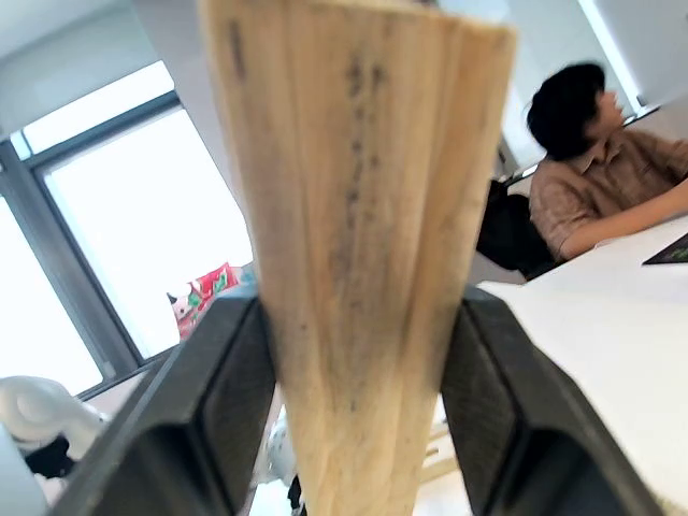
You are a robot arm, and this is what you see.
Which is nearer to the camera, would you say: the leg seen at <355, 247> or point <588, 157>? Going with the leg seen at <355, 247>.
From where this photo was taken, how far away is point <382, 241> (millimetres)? 63 millimetres or so.
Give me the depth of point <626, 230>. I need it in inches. I'd say 33.1 inches.
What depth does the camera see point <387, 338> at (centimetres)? 7.4 centimetres or so.
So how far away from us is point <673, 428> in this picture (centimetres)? Its depth is about 28.9 centimetres.
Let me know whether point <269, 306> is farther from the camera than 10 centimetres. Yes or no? No.
